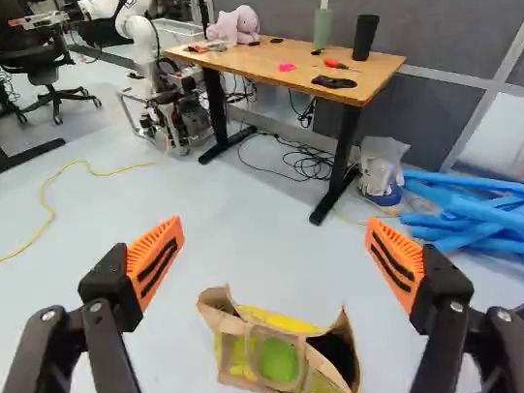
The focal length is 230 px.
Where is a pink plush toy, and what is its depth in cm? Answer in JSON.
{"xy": [236, 26], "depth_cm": 112.0}
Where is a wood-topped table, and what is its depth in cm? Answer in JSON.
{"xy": [256, 68], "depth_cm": 95.1}
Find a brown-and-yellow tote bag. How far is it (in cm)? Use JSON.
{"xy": [279, 362], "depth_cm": 66.9}
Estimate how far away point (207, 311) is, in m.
0.651
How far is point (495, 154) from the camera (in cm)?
115.6
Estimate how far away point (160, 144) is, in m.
1.745
